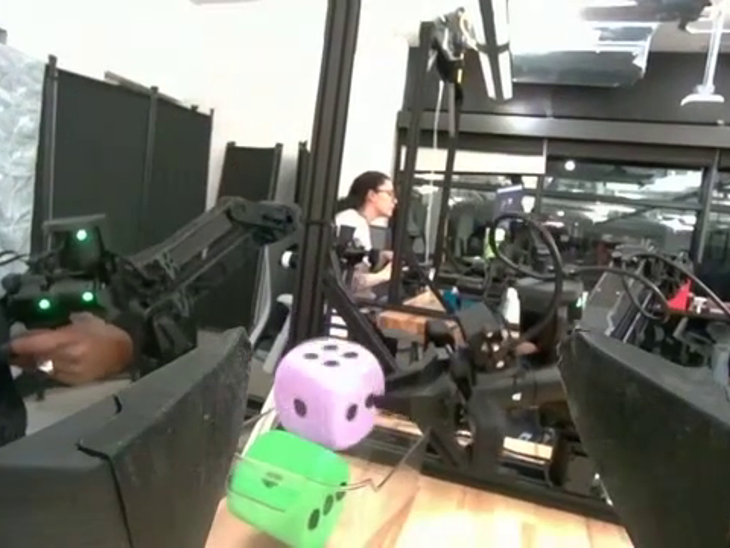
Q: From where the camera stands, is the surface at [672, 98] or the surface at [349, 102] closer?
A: surface at [349, 102]
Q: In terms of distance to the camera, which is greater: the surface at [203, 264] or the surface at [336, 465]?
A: surface at [203, 264]
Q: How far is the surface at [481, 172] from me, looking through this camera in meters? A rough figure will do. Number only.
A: 4.29
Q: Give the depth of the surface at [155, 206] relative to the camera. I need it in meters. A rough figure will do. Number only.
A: 3.06
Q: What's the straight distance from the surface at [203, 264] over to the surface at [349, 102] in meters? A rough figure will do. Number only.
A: 0.34
